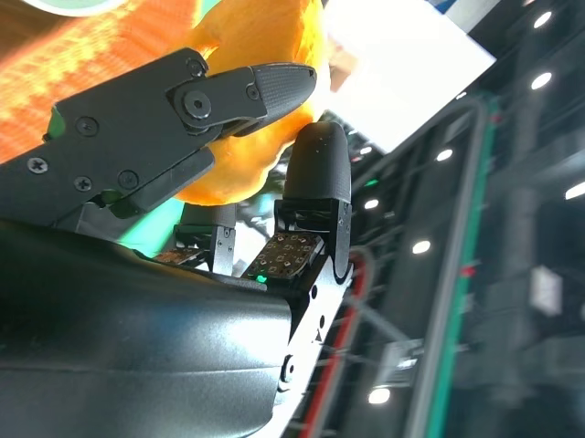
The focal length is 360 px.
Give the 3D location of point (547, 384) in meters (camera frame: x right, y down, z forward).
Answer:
(1.801, 1.194, 2.516)

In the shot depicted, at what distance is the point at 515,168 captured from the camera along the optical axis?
373.9 cm

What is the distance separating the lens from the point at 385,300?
175.00 inches

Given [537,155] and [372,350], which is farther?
[372,350]

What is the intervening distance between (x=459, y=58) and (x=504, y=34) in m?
4.030

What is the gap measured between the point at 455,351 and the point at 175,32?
355.9 cm

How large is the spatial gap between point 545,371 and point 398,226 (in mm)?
2683

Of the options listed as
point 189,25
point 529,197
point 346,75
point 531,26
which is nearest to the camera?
point 189,25

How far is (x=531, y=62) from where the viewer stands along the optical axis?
14.327ft

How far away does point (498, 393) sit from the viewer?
275.5cm

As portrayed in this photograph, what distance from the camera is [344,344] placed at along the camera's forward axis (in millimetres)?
4809

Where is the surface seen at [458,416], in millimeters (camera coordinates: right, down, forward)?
(1343, 1647, 2912)

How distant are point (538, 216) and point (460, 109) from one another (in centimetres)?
219.4

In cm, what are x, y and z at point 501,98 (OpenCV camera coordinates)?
(262.3, -153.7, 450.1)

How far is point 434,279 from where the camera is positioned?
153.03 inches

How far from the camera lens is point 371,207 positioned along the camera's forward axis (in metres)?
6.002

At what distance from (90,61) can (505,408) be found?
332.9 cm

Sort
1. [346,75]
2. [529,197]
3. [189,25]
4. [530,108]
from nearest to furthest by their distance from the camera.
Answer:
[189,25], [346,75], [529,197], [530,108]

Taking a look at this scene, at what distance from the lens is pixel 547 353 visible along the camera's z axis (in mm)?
2621

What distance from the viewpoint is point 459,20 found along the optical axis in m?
5.366

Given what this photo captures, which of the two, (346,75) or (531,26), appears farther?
(531,26)

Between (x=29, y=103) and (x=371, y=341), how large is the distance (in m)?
4.488

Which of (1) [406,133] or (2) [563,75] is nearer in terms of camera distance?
(1) [406,133]
